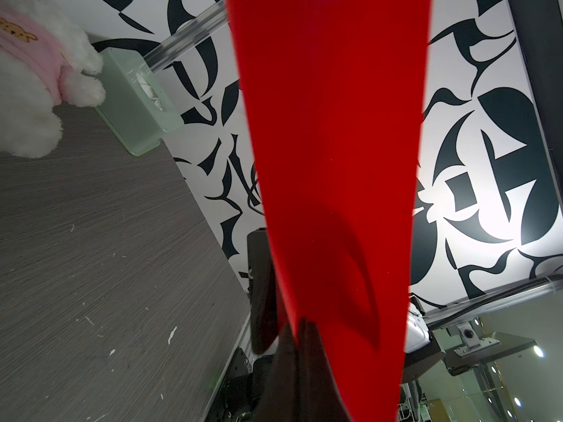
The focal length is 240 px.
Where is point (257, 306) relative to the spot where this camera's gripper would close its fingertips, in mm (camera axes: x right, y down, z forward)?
(-22, 13, 67)

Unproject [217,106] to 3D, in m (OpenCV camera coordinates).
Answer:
(-0.189, -0.300, 0.720)

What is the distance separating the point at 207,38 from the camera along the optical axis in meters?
0.681

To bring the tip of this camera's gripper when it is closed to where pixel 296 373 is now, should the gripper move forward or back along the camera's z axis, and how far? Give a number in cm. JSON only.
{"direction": "back", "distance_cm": 2.5}

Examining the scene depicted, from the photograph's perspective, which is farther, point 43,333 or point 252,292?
point 43,333

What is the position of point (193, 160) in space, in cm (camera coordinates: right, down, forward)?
(-28.0, -15.5, 77.2)

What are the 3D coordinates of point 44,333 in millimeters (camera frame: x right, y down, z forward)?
(-301, 146, 326)

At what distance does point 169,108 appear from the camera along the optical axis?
23.90 inches

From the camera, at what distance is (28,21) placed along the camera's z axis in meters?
0.360

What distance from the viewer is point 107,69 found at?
1.623ft

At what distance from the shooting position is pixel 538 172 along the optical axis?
0.596 m

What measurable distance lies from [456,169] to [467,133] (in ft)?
0.307

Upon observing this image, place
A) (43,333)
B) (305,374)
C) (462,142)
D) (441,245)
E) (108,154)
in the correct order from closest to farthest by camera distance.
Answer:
(305,374), (43,333), (108,154), (462,142), (441,245)

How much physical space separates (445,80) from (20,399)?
0.946 metres

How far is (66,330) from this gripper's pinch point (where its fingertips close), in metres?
0.403

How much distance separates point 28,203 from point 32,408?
9.56 inches

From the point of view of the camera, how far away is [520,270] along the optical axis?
0.661m

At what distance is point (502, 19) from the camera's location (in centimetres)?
53.9

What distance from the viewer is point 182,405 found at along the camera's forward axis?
45.1cm

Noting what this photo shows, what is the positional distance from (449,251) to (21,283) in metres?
0.917

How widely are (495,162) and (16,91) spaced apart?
0.965m

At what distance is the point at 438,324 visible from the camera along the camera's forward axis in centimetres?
71.8

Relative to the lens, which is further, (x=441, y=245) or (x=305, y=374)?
(x=441, y=245)

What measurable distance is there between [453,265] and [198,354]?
734 mm

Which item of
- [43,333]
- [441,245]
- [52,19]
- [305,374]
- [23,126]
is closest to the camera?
[305,374]

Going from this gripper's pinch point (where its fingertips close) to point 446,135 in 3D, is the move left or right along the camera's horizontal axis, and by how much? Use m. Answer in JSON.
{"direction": "right", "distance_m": 0.454}
